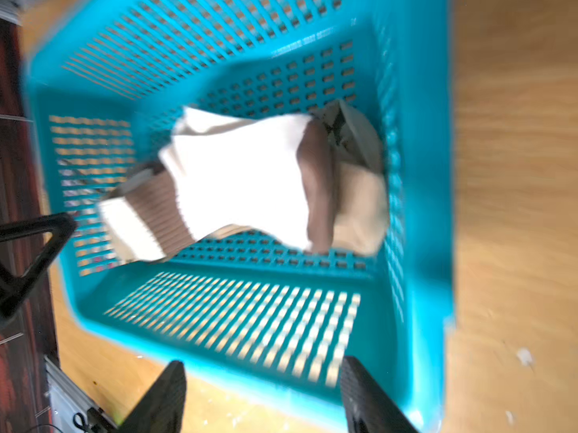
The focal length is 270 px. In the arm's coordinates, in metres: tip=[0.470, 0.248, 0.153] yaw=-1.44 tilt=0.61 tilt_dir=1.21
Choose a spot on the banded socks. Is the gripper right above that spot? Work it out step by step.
Banded socks: pixel (234, 171)
Going straight down, the gripper lands at: (350, 258)
Gap right in the image ≈ -0.075 m
Gap up in the image ≈ 0.065 m
Image right, in the arm's axes = (cos(yaw), sin(yaw)) = (cos(-1.44), sin(-1.44)) = (0.130, -0.991)
Image up, in the arm's axes = (-sin(yaw), cos(yaw)) = (0.991, 0.130)
Move = gap right × image right + gap up × image up = -0.075 × (0.130, -0.991) + 0.065 × (0.991, 0.130) = (0.055, 0.083) m
Goal = tip + move = (0.470, 0.248) + (0.055, 0.083) = (0.525, 0.331) m
Distance to move = √(0.055² + 0.083²) = 0.100 m
Lined up (within 0.02 m)? 0.100 ≥ 0.02, so no
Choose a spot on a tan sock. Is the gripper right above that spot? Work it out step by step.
Tan sock: pixel (361, 209)
Going straight down, the gripper lands at: (350, 258)
Gap right in the image ≈ 0.015 m
Gap up in the image ≈ 0.046 m
Image right, in the arm's axes = (cos(yaw), sin(yaw)) = (cos(-1.44), sin(-1.44)) = (0.130, -0.991)
Image up, in the arm's axes = (-sin(yaw), cos(yaw)) = (0.991, 0.130)
Move = gap right × image right + gap up × image up = 0.015 × (0.130, -0.991) + 0.046 × (0.991, 0.130) = (0.048, -0.009) m
Goal = tip + move = (0.470, 0.248) + (0.048, -0.009) = (0.518, 0.239) m
Distance to move = √(0.048² + (-0.009)²) = 0.049 m
Lined up (within 0.02 m)? 0.049 ≥ 0.02, so no
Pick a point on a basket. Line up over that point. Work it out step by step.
Basket: pixel (413, 191)
Going straight down, the gripper lands at: (350, 258)
Gap right in the image ≈ 0.041 m
Gap up in the image ≈ 0.060 m
Image right, in the arm's axes = (cos(yaw), sin(yaw)) = (cos(-1.44), sin(-1.44)) = (0.130, -0.991)
Image up, in the arm's axes = (-sin(yaw), cos(yaw)) = (0.991, 0.130)
Move = gap right × image right + gap up × image up = 0.041 × (0.130, -0.991) + 0.060 × (0.991, 0.130) = (0.065, -0.033) m
Goal = tip + move = (0.470, 0.248) + (0.065, -0.033) = (0.535, 0.215) m
Distance to move = √(0.065² + (-0.033)²) = 0.073 m
Already lined up (within 0.02 m)? 0.073 ≥ 0.02, so no
